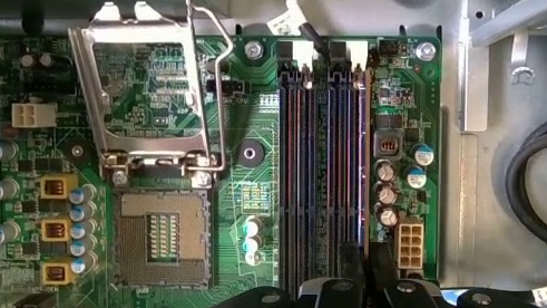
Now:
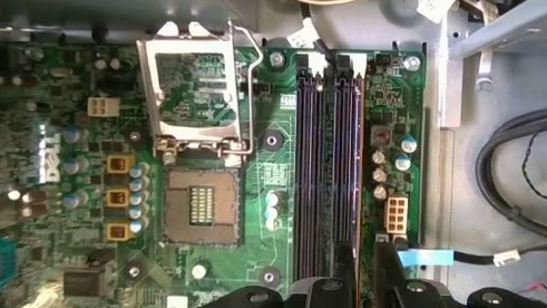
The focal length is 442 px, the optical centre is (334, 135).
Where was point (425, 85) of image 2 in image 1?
[441, 79]
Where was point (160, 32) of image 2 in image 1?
[98, 17]
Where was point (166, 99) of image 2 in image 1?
[115, 104]
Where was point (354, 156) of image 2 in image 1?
[357, 171]
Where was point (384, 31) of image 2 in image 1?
[389, 13]
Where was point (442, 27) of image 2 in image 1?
[462, 5]
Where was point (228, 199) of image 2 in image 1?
[197, 228]
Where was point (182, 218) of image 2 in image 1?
[138, 253]
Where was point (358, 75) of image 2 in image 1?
[357, 67]
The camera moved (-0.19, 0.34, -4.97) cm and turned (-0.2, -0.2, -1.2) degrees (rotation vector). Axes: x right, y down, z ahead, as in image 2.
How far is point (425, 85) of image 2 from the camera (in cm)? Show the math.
Same point in image 1: (441, 79)
Lens distortion: small
Without the rotation = (441, 79) rotated by (0.2, 0.2, 1.2) degrees = (444, 80)
Parallax in x = 444 - 425 = 19 px
Pixels from centre = 444 - 334 = 110 px
Depth = (focal length * move right - pixels from centre * move ahead) / parallax = (442 * (-0.19) - 110 * (-4.97)) / 19 = (-83.98 - (-546.7)) / 19 = 462.72 / 19 = 24.4 cm
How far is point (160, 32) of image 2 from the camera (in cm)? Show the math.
Same point in image 1: (98, 17)
Lens distortion: small
Without the rotation = (98, 17) rotated by (0.2, 0.2, 1.2) degrees = (102, 11)
Parallax in x = 102 - 160 = -58 px
Pixels from centre = 102 - 334 = -232 px
Depth = (focal length * move right - pixels from centre * move ahead) / parallax = (442 * (-0.19) - (-232) * (-4.97)) / (-58) = (-83.98 - 1153.04) / (-58) = -1237.02 / (-58) = 21.3 cm
